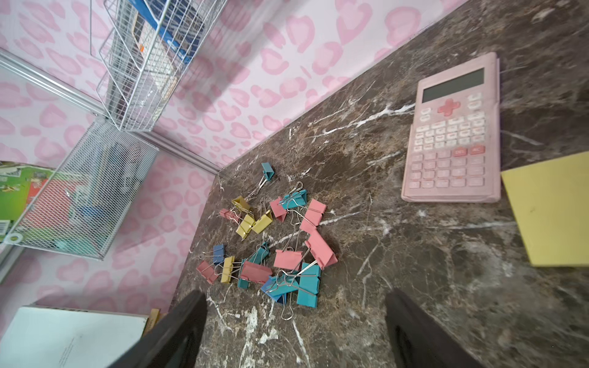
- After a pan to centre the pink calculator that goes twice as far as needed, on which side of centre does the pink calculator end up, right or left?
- left
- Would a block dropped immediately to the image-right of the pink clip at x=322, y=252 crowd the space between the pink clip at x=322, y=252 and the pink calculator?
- yes
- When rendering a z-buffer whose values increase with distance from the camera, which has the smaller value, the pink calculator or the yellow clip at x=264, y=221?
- the pink calculator
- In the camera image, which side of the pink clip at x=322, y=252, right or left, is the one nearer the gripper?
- left
